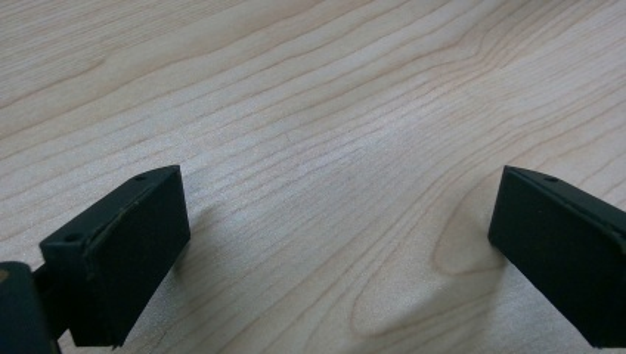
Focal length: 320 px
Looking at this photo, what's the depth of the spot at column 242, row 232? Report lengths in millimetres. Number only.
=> 127
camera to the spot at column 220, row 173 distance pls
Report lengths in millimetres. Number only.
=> 137
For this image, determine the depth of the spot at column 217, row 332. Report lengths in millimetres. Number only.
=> 113
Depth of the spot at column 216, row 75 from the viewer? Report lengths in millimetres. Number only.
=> 155
